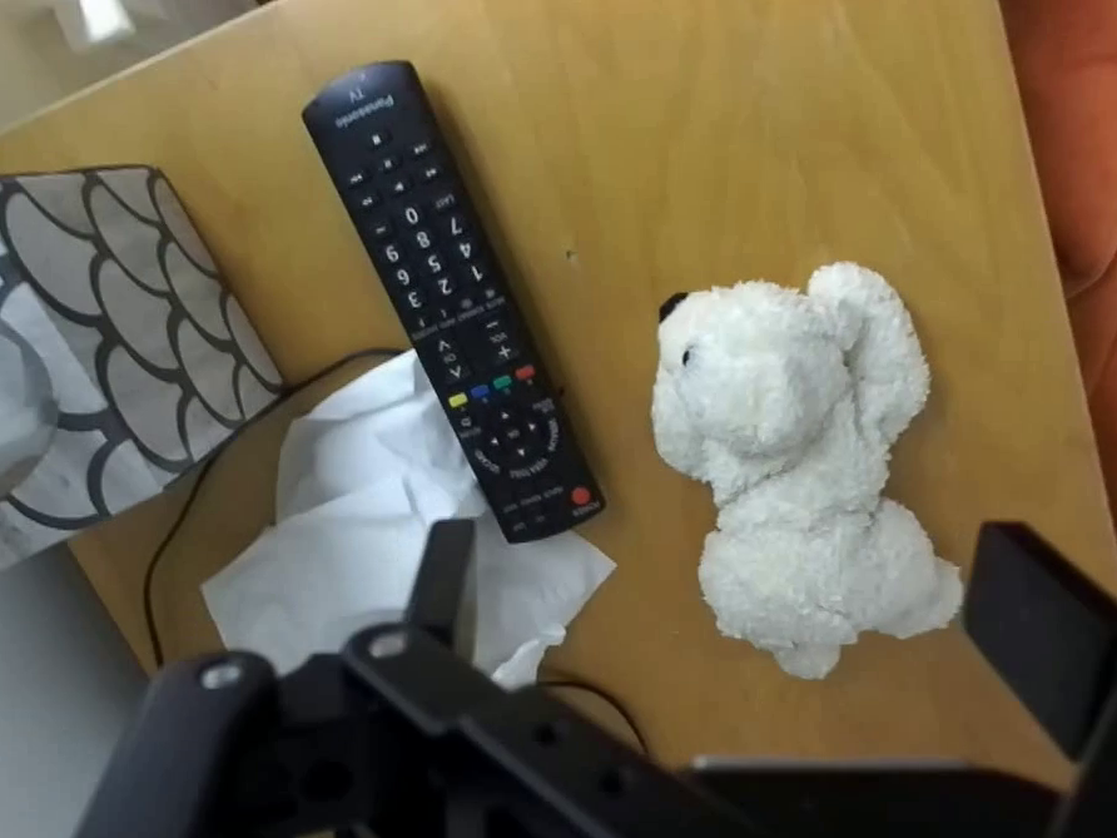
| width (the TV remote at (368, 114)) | 5 centimetres. |
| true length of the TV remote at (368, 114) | 21 centimetres. |
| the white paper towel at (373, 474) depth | 40 centimetres. |
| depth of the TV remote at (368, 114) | 36 centimetres. |
